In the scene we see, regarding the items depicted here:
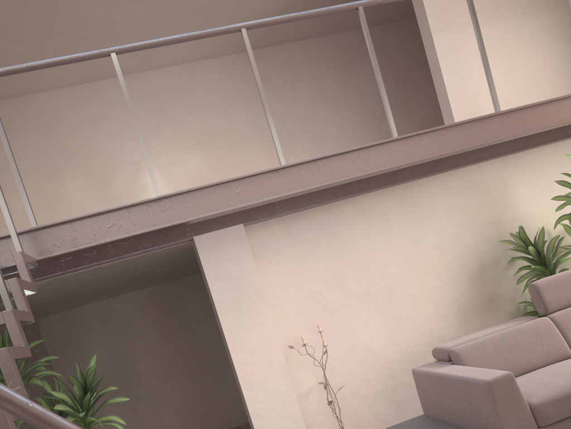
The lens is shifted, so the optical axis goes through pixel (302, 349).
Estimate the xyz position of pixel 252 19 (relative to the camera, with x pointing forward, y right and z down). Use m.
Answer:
(5.29, -0.53, -3.45)

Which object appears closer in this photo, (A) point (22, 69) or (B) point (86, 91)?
(A) point (22, 69)

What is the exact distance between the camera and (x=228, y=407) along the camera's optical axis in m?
6.56

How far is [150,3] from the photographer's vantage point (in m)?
4.55

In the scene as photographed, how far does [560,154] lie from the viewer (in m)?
4.75

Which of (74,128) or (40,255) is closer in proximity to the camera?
(40,255)

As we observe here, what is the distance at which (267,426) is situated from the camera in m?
4.05

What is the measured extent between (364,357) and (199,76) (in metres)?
3.87

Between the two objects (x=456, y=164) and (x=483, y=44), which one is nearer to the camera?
(x=483, y=44)

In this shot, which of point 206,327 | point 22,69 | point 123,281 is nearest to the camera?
point 22,69

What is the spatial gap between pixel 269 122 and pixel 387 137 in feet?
10.8

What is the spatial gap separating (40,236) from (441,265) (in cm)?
319

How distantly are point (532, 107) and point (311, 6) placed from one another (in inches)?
113

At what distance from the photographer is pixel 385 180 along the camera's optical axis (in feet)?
14.3

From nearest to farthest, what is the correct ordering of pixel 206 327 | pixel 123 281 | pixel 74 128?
pixel 123 281 → pixel 74 128 → pixel 206 327

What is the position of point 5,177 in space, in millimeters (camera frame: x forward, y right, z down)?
(5386, -3168, -1834)

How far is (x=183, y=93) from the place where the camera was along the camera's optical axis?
5751 mm

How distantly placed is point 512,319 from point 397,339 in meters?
1.15

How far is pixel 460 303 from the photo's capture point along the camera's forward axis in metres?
4.58

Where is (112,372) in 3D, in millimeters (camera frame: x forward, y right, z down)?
(6235, -2347, 277)

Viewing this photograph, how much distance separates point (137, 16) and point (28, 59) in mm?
1137

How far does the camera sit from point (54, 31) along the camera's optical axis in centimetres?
453

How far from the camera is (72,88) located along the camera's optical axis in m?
5.50
